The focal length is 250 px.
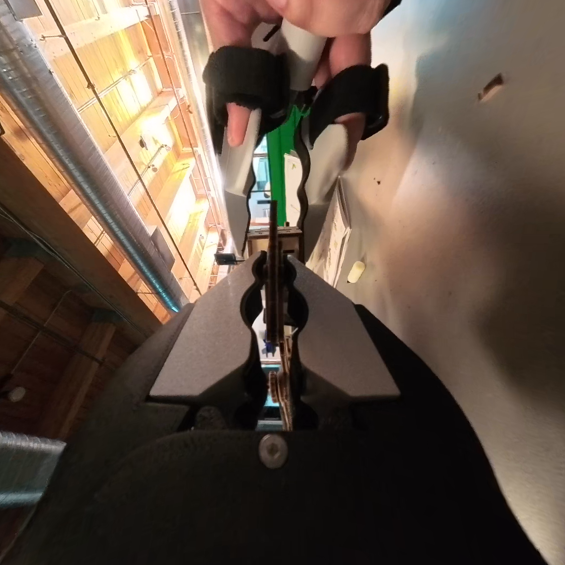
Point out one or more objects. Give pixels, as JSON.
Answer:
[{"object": "wooden box model", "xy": [258, 244]}]

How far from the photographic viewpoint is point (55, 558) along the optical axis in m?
0.04

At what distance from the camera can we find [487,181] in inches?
3.17

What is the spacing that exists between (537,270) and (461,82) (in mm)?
74

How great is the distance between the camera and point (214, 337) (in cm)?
8.0

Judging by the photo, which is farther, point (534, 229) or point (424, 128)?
point (424, 128)

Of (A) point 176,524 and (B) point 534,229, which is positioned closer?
(A) point 176,524

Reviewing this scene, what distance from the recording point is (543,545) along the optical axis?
0.07 meters

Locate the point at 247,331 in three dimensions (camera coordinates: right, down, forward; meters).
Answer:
(-0.012, 0.016, 0.083)

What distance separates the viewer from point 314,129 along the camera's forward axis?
0.15 metres

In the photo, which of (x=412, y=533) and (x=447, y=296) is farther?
(x=447, y=296)

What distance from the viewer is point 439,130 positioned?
10.5cm

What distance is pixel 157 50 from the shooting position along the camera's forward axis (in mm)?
4830

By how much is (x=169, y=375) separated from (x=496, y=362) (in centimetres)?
9.7

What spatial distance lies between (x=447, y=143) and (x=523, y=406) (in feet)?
0.30

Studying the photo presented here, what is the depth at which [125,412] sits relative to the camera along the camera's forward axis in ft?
0.19

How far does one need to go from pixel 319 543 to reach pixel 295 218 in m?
0.38

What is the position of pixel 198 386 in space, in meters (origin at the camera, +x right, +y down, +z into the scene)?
(-0.023, 0.028, 0.065)
